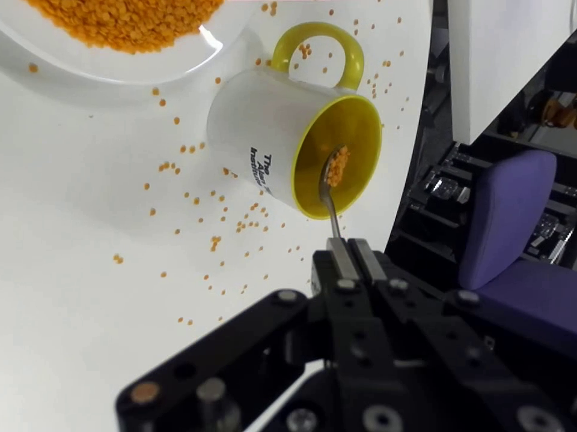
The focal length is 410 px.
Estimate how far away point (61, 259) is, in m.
0.267
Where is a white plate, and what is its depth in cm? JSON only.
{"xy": [106, 65], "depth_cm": 22.3}
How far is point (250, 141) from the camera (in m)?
0.260
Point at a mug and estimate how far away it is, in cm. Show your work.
Position in the image: (282, 119)
Edge pixels: (262, 189), (353, 38)
Apparent span = sqrt((353 - 262)^2 + (189 - 38)^2) = 176 px
True span: about 10.7 cm
Depth = focal length * true span / apparent span = 410 * 10.7 / 176 = 24.9 cm
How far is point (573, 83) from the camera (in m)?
2.081
